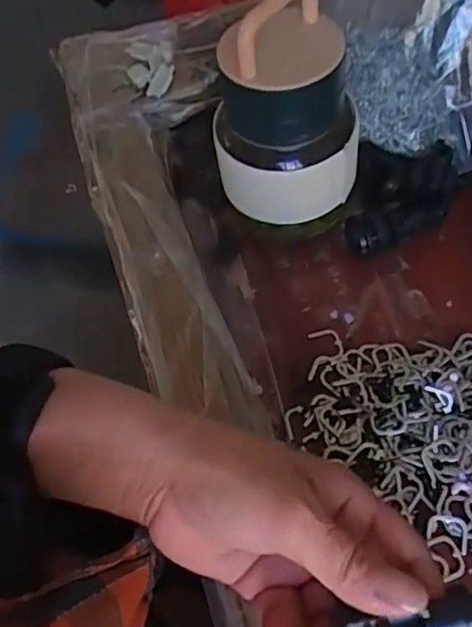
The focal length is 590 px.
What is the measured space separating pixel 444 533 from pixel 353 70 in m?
0.270

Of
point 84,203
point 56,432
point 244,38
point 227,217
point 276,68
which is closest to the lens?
point 56,432

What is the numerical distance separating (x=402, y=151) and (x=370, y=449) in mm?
177

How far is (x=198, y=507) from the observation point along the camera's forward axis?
8.30 inches

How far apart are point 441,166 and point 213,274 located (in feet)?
0.468

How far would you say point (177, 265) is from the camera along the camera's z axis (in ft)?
1.112

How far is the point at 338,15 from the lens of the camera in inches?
14.17

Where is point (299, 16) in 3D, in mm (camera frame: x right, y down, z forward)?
(31, -143, 285)

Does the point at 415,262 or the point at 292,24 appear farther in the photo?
the point at 415,262

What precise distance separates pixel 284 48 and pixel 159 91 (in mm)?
150

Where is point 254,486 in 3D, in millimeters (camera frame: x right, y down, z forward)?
(7, 59, 202)

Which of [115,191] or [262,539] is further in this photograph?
[115,191]

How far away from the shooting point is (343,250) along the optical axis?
352 millimetres

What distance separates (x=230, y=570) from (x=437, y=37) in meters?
0.281

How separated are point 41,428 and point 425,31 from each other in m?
0.272

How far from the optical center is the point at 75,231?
54.95 inches

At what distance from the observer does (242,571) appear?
0.233 meters

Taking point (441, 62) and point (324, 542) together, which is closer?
point (324, 542)

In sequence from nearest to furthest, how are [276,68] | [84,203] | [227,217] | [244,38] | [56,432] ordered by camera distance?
[56,432] → [244,38] → [276,68] → [227,217] → [84,203]

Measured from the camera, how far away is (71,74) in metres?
0.453

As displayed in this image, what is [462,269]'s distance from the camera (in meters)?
0.341

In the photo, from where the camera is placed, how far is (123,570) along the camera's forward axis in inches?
10.58

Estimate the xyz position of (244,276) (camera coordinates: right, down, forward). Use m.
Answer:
(0.005, -0.022, 0.350)
